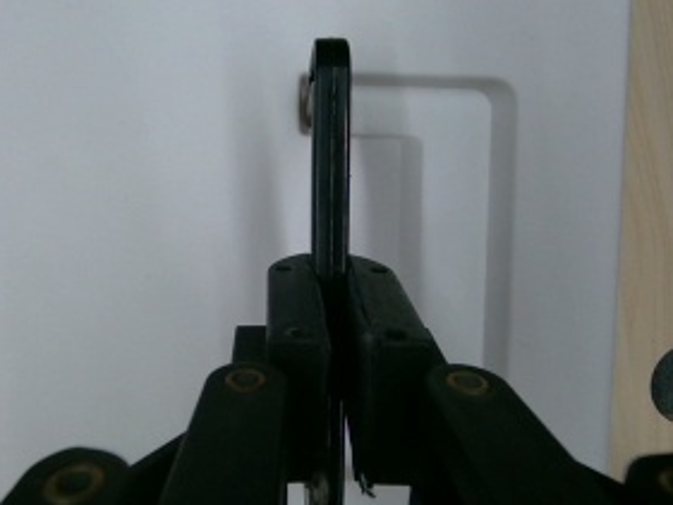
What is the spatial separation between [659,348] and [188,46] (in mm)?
319

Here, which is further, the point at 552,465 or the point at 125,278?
the point at 125,278

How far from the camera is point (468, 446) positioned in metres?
0.065

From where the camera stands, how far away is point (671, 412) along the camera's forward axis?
33.7 cm

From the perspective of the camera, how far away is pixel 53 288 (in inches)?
6.02

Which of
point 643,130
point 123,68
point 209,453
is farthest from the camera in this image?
point 643,130

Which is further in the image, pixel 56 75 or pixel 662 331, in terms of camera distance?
pixel 662 331

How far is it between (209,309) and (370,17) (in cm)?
9.5

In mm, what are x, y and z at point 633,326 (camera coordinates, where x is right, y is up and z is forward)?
(173, -44, 326)

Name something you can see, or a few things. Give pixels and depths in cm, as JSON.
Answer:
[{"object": "lid", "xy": [128, 211], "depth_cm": 15.1}]

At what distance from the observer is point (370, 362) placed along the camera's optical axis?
80 millimetres

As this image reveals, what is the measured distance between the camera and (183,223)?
152mm

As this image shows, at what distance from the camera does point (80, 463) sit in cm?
5.7

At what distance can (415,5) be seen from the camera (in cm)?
14.4

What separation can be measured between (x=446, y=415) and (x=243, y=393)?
0.027 m

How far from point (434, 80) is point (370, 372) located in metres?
0.100

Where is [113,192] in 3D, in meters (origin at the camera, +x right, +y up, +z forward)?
(-0.067, 0.018, 0.150)

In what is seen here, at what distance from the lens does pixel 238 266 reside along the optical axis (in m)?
0.154
